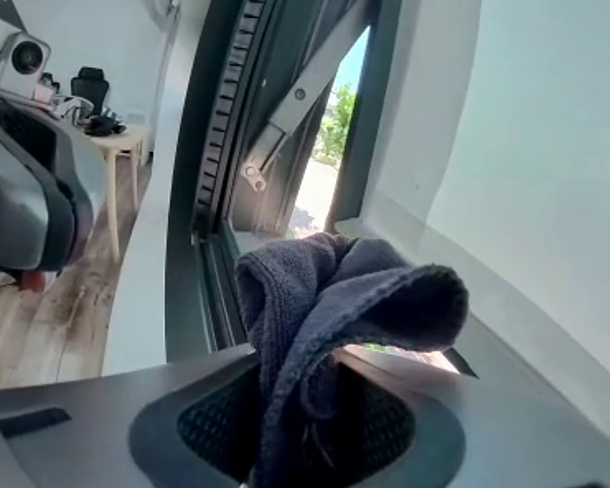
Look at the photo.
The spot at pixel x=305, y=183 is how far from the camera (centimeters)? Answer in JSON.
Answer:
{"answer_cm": 31}
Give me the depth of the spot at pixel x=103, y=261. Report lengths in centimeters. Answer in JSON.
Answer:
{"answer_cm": 127}
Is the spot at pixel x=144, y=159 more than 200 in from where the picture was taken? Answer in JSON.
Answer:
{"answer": false}
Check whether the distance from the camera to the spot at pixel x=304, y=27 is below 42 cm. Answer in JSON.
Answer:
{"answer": true}
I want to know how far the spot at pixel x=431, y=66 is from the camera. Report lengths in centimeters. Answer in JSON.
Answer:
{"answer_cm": 19}
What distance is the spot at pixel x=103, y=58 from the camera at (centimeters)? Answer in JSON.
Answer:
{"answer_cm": 220}
